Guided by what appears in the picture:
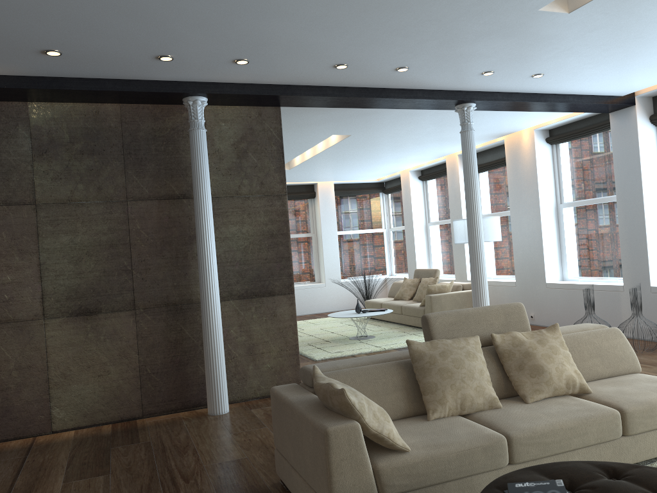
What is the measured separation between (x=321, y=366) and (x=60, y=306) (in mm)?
2770

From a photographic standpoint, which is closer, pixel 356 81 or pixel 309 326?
pixel 356 81

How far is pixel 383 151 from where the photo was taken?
955 cm

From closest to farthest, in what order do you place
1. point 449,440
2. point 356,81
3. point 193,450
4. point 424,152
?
1. point 449,440
2. point 193,450
3. point 356,81
4. point 424,152

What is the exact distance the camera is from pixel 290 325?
5745 mm

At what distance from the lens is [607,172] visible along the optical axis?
7.86m

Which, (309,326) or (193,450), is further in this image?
(309,326)

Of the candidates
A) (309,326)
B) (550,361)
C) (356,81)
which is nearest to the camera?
(550,361)

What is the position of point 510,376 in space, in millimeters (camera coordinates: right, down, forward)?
(1138, 813, 3559)

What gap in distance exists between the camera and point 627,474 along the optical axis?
2.42 metres

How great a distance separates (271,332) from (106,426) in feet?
5.58

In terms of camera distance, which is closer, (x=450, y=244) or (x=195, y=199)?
(x=195, y=199)

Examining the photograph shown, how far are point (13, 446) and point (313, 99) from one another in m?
4.03

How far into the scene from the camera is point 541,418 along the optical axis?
315 centimetres

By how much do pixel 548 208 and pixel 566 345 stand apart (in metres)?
5.23

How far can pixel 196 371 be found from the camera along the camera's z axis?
540cm

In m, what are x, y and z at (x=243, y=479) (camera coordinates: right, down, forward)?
(-0.54, 1.47, 3.60)

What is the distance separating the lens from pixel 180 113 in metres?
5.43

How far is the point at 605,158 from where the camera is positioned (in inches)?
310

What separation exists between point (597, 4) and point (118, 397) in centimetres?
502

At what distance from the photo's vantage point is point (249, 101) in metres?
5.48

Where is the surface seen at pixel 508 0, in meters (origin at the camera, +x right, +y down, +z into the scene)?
(1.22, -1.66, 3.85)

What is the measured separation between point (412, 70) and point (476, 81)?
0.90 meters
